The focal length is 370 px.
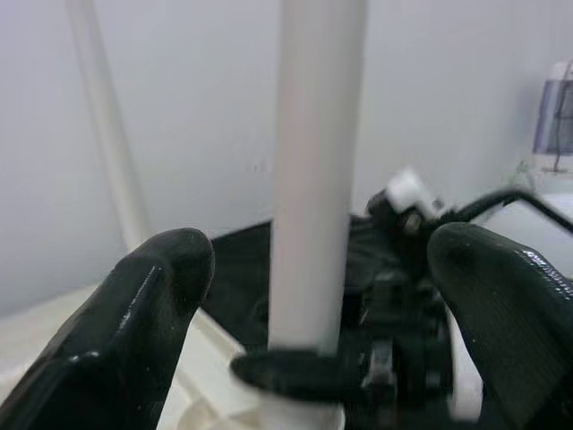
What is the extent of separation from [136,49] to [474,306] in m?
0.52

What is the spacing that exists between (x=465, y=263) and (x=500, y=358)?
2.2 cm

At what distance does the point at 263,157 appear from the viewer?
0.63 meters

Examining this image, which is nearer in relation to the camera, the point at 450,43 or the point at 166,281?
the point at 166,281

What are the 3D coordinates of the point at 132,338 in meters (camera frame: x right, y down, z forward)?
(-0.026, 0.020, 0.059)

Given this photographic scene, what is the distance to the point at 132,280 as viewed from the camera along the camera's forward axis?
0.217 ft

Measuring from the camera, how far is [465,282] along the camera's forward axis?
0.09m

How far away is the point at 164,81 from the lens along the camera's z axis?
503mm

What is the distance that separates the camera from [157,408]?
0.07 metres

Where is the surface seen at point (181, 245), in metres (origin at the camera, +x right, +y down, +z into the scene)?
(-0.025, 0.007, 0.086)

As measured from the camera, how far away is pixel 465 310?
8.5cm

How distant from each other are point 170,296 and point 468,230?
7.2 centimetres

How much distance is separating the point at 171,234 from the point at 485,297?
2.92 inches

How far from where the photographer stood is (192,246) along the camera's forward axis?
0.289 feet

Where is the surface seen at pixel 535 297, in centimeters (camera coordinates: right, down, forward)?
(4.4, 1.5, 6.4)

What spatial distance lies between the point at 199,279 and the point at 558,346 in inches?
2.84

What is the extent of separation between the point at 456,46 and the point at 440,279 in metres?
0.89

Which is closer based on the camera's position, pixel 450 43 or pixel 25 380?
pixel 25 380

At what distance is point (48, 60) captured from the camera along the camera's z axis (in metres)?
0.41

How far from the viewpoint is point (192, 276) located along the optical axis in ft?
0.28
